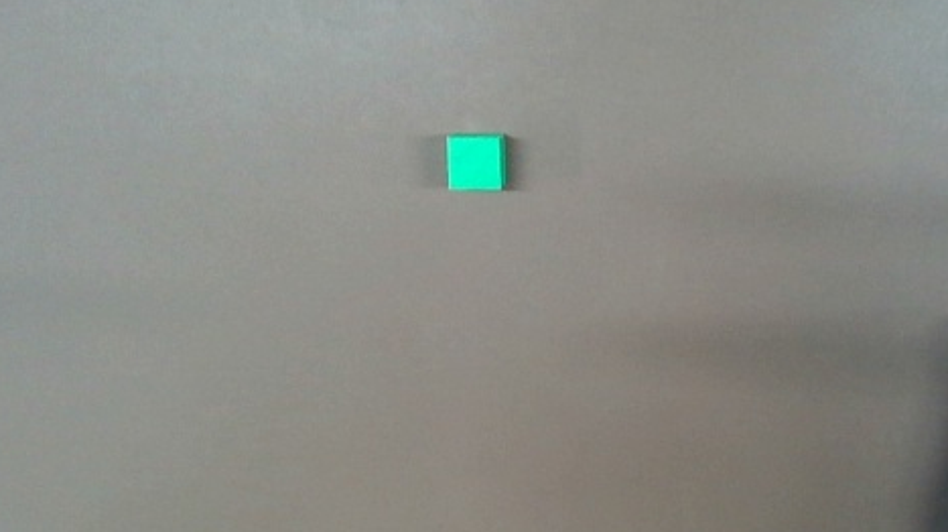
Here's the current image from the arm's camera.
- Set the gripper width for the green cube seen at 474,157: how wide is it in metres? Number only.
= 0.038
